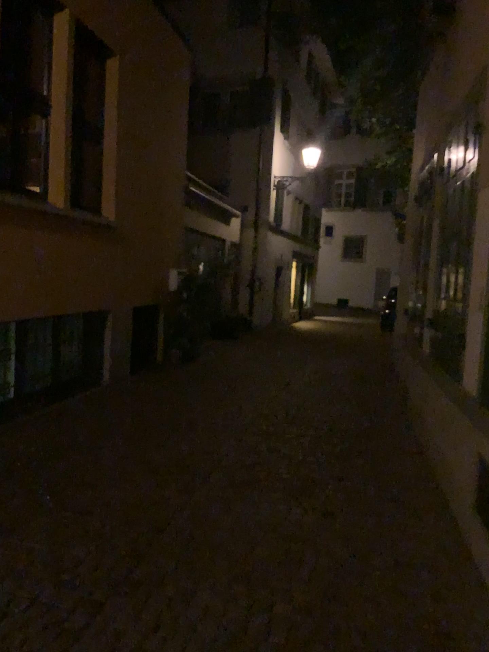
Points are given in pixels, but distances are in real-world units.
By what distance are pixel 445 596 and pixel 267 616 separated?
0.92 metres

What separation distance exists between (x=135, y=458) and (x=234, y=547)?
1.54 m

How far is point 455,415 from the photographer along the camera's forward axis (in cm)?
392

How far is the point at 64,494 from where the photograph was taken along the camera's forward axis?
145 inches

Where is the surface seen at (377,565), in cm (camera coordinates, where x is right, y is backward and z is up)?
(74, -302, -136)

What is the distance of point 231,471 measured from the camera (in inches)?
172

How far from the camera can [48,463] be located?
414 cm

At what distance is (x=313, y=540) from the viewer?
330 centimetres

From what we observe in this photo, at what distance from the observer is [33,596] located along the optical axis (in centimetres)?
261

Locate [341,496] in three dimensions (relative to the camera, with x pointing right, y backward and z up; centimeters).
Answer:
(71, -396, -129)

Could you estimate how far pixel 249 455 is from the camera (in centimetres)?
477

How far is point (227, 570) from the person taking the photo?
116 inches

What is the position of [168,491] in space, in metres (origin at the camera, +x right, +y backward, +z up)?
(-0.54, -3.90, -1.23)

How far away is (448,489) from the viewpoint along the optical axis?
12.1 ft
